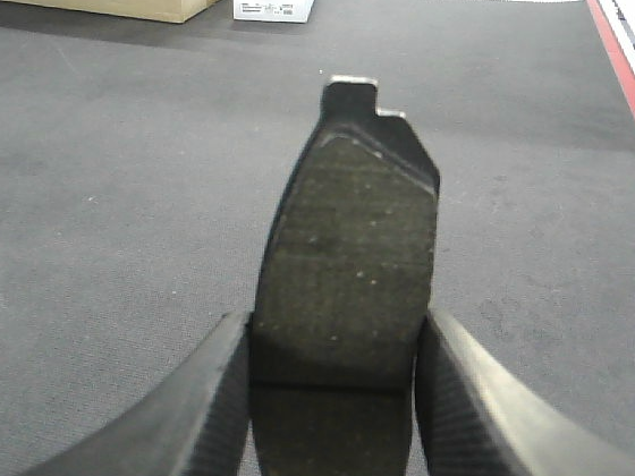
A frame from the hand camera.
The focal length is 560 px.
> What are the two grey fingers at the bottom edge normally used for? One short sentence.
They're normally used for gripping and holding objects.
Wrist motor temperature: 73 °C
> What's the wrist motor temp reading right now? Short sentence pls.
The wrist motor temperature is 73 °C.
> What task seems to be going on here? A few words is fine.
Grasping a dark object
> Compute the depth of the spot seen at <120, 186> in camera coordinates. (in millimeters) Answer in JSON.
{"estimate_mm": 618}
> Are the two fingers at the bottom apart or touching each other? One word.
Apart
